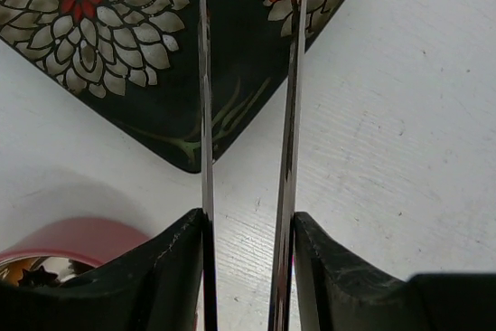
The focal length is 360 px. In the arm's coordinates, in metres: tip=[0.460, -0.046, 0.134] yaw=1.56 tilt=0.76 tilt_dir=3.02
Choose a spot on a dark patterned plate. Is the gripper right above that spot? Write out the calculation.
Dark patterned plate: at (107, 25)
Going straight down, the gripper lands at: (238, 180)
Gap right in the picture: about -0.087 m
Gap up in the picture: about 0.106 m
Picture right, in the arm's axes = (cos(yaw), sin(yaw)) = (cos(1.56), sin(1.56)) = (0.011, 1.000)
Picture up, in the arm's axes = (-sin(yaw), cos(yaw)) = (-1.000, 0.011)
Move = gap right * picture right + gap up * picture up = -0.087 * (0.011, 1.000) + 0.106 * (-1.000, 0.011) = (-0.107, -0.086) m
Target = tip + move = (0.460, -0.046) + (-0.107, -0.086) = (0.353, -0.132) m
Distance to move = sqrt((-0.107)^2 + (-0.086)^2) = 0.137 m
Lined up (within 0.02 m)? 0.137 >= 0.02, so no
